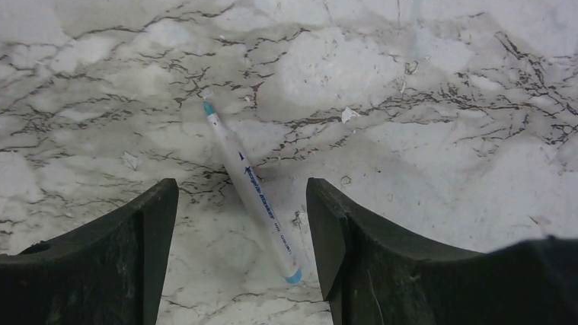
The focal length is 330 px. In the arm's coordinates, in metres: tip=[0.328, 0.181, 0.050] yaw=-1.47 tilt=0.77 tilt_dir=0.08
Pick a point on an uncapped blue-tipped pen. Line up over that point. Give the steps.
Uncapped blue-tipped pen: at (248, 188)
Where the gripper would land: (243, 171)
Gap right in the picture ~ 0.002 m
Gap up in the picture ~ -0.010 m
Picture right, in the arm's axes = (cos(yaw), sin(yaw)) = (cos(-1.47), sin(-1.47)) = (0.101, -0.995)
Picture up, in the arm's axes = (-sin(yaw), cos(yaw)) = (0.995, 0.101)
Move = gap right * picture right + gap up * picture up = 0.002 * (0.101, -0.995) + (-0.010) * (0.995, 0.101) = (-0.010, -0.003) m
Goal = tip + move = (0.328, 0.181) + (-0.010, -0.003) = (0.318, 0.178) m
Length of the move = sqrt((-0.010)**2 + (-0.003)**2) = 0.010 m
Lined up before moving (within 0.02 m)? 0.010 < 0.02, so yes
